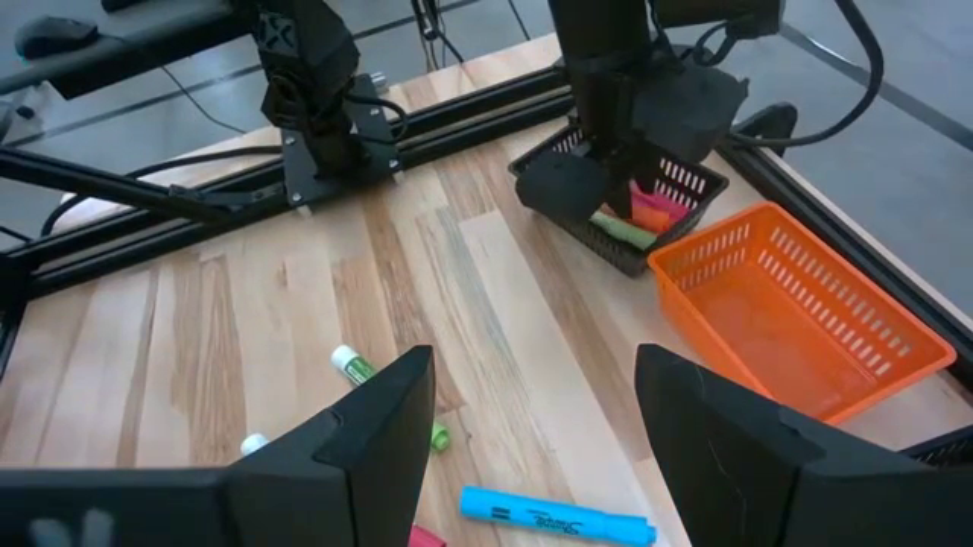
<question>A curtain drawn across the picture starting from the right side would cover which first, the green-capped marker at (353, 362) or the blue highlighter at (555, 514)?
A: the green-capped marker
B: the blue highlighter</question>
<answer>B</answer>
<question>If you tore the picture into two strips with a vertical tear separating the green-capped marker at (353, 362) from the blue highlighter at (555, 514), which strip would the blue highlighter at (555, 514) be on, the left or right strip?
A: left
B: right</question>
<answer>B</answer>
<question>If the photo is cropped starting at the lower edge, would the blue highlighter at (555, 514) be removed before the green-capped marker at (353, 362)?
A: yes
B: no</question>
<answer>A</answer>
<question>Tearing strips off a print of this image starting at its top, which of the green-capped marker at (353, 362) or the blue highlighter at (555, 514) is torn away first?
A: the blue highlighter
B: the green-capped marker</question>
<answer>B</answer>
